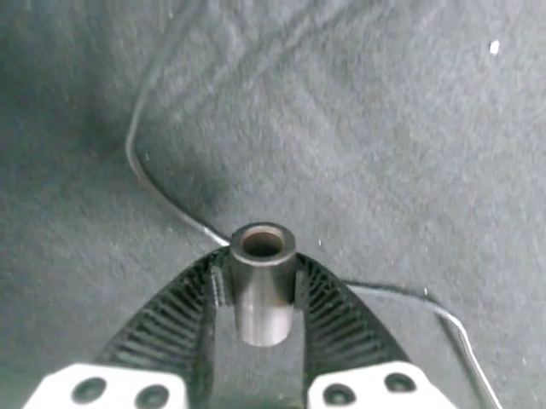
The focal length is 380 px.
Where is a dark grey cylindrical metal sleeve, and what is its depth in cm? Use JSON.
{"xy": [262, 247], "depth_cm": 12.6}
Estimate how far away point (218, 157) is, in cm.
14.3
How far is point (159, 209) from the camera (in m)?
0.155
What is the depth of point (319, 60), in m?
0.124
